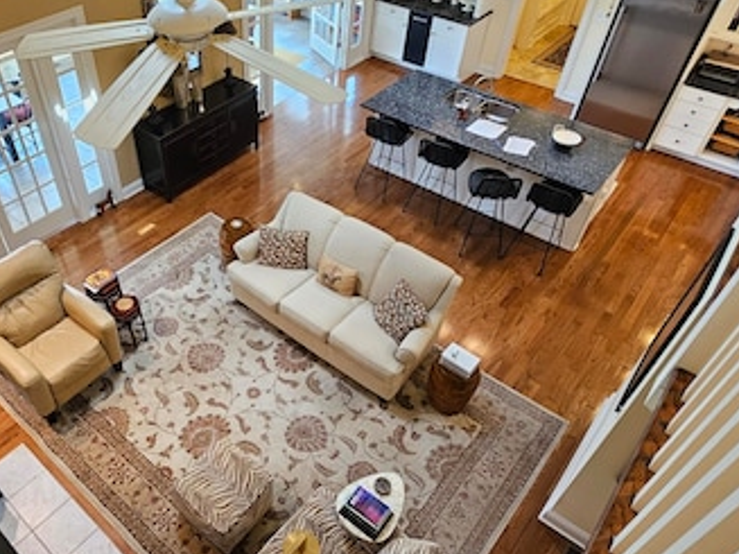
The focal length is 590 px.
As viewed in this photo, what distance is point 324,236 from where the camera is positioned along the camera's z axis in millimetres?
4782

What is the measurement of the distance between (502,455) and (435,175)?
3.01m

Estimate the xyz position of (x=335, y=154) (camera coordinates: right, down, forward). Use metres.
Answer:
(-0.45, -1.43, 6.88)

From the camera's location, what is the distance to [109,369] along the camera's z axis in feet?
14.2

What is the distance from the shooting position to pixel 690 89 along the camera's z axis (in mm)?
6878

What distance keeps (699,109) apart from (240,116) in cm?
481

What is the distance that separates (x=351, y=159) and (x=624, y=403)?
13.7ft

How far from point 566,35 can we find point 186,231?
7.00m

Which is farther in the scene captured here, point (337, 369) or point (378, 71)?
point (378, 71)

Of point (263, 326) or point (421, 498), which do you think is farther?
point (263, 326)

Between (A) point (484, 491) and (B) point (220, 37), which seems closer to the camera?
(B) point (220, 37)

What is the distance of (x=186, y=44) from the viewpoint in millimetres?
2360

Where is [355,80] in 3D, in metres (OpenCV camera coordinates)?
(-0.25, -2.73, 8.21)

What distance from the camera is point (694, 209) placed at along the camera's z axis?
6742 mm

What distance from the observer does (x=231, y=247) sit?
503 centimetres

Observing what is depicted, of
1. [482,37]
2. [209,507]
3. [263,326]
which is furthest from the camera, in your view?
[482,37]

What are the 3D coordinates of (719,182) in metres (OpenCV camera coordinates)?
(3.59, -1.03, 7.14)

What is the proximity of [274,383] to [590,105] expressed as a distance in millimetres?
5097

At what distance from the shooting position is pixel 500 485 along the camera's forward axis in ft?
14.0

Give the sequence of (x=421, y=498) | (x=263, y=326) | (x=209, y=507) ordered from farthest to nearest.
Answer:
1. (x=263, y=326)
2. (x=421, y=498)
3. (x=209, y=507)

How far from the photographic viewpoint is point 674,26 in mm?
6537

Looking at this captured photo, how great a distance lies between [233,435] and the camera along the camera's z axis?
13.7 ft

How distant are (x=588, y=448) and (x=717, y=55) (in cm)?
508
